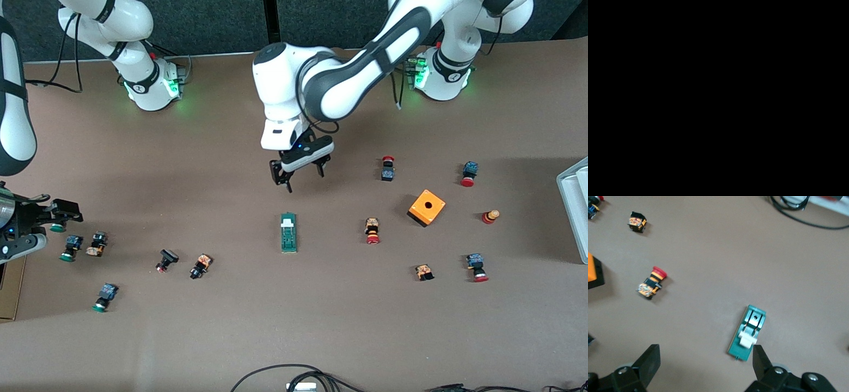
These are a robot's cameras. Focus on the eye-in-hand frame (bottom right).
Input: What's the range from the camera to the spot at (634, 301)?
Output: Roughly 15.4 inches.
Input: Estimate the distance from the camera to the load switch located at (747, 332).
Output: Approximately 13.5 inches.
Input: What is the distance between the camera and the spot at (820, 316)?
Output: 15.2 inches.
Input: what depth is the spot at (775, 272) at
Output: That's 16.5 inches.
Input: How far off is the spot at (782, 206) from whoever took this picture?
Output: Depth: 18.6 inches.
